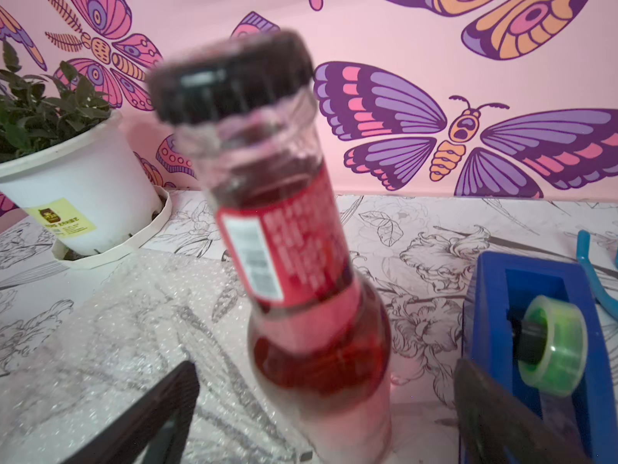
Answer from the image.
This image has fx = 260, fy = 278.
For the white plant pot near (81, 186) to line up with the gripper, a person would need to move it in this view to the right.
On the horizontal axis of the image, the gripper is positioned relative to the bubble wrap near (166, 313) on the right.
the on-screen vertical direction for getting the bubble wrap near (166, 313) to the white plant pot near (81, 186) is up
